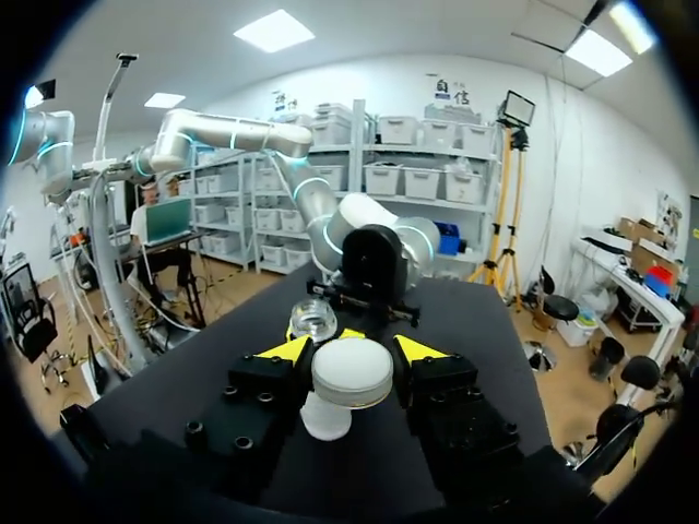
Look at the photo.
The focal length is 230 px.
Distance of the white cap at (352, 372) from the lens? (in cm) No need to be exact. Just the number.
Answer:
9
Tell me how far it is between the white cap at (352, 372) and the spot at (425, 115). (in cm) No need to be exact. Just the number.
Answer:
243
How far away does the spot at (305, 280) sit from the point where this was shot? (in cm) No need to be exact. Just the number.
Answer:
71
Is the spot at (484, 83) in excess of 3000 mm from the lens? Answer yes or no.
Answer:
No.
